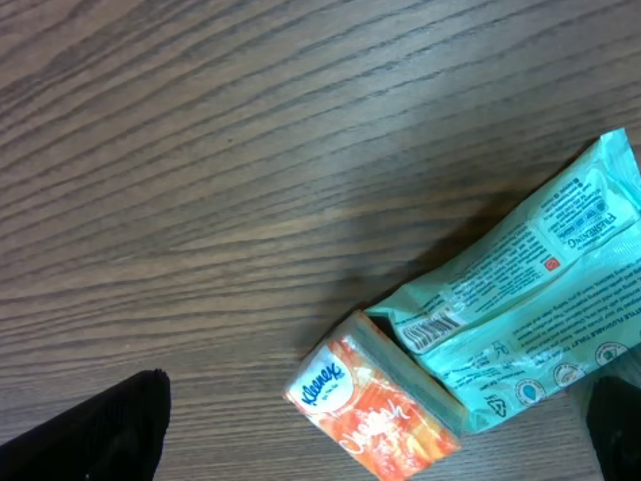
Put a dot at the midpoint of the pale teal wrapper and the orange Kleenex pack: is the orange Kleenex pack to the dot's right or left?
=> left
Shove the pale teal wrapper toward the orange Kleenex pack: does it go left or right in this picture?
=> left
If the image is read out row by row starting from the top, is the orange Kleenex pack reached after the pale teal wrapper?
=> yes
